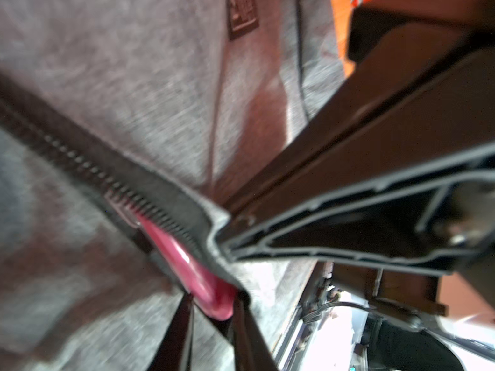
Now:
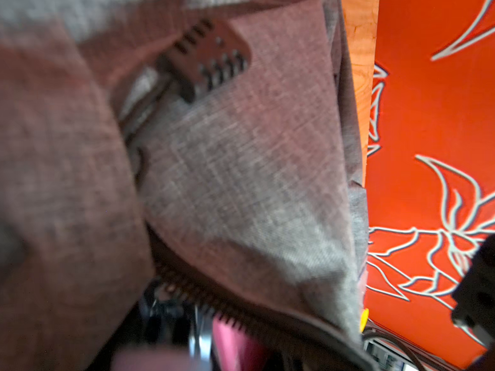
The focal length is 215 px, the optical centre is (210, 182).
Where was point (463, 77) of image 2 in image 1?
out of view
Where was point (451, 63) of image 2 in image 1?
out of view
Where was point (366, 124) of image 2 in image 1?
[346, 8]
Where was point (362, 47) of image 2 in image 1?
out of view
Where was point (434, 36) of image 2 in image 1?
out of view
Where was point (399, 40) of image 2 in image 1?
out of view
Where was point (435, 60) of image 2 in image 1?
out of view
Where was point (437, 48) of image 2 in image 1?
out of view
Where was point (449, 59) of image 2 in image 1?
out of view
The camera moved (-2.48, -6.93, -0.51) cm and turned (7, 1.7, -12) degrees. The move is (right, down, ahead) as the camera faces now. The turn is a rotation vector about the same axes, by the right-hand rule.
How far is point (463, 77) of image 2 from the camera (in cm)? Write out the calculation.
Same point in image 1: out of view, so can't triangulate
Estimated depth ≈ 35.0 cm
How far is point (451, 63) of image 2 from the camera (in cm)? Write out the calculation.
Same point in image 1: out of view, so can't triangulate
Estimated depth ≈ 35.2 cm
